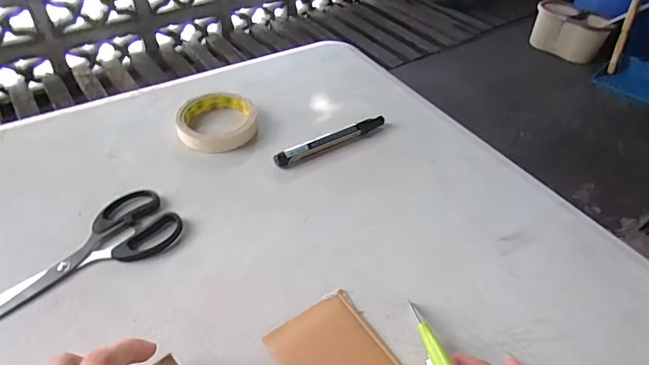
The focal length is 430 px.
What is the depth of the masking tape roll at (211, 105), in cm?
50.7
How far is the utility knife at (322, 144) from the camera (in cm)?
48.7
